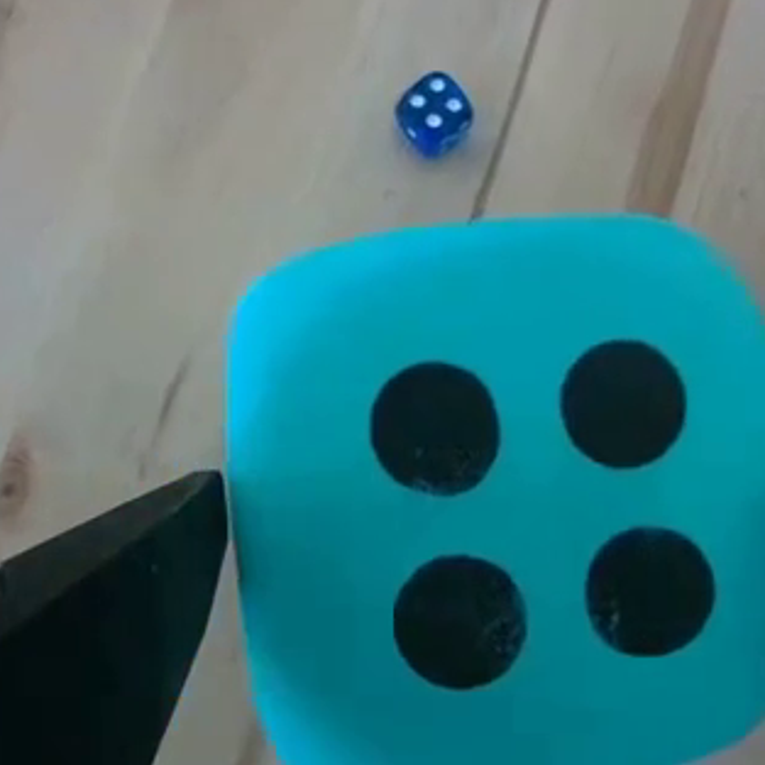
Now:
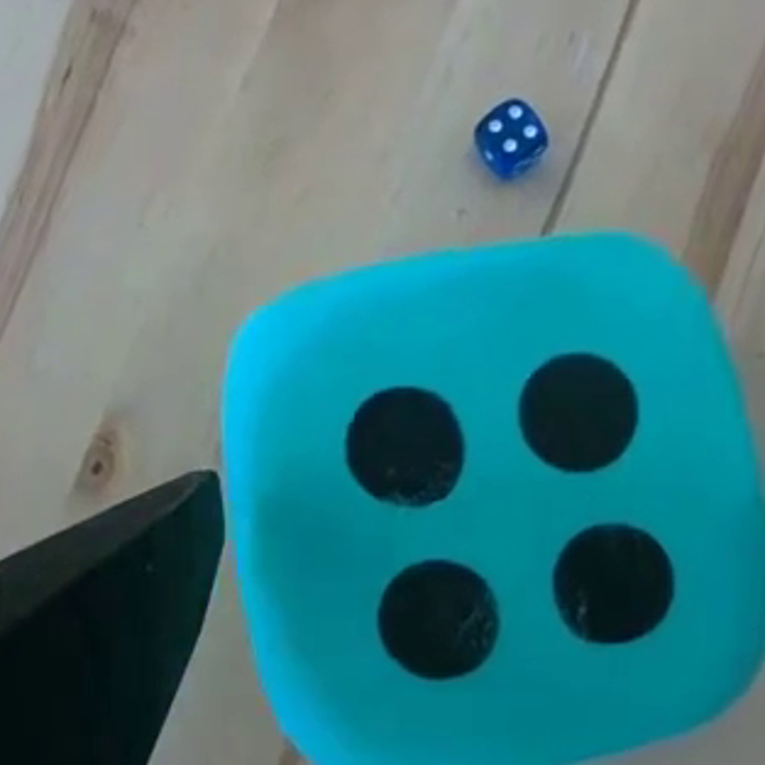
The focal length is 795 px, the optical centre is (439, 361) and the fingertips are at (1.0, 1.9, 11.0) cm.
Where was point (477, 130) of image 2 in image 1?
[399, 107]
